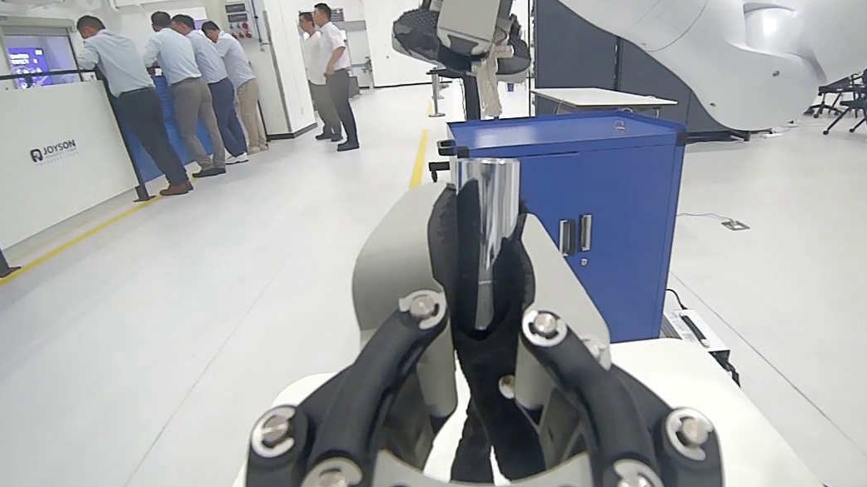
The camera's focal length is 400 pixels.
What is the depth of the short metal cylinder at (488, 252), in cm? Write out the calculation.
Real size ≈ 4.7 cm
Opposite edges: (488, 158), (488, 327)
Apparent size = 327 - 158 = 169 px
Depth = focal length * real size / apparent size = 400 * 4.7 / 169 = 11.1 cm
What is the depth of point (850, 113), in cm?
469.8
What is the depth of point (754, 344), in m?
1.447
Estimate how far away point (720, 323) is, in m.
1.576
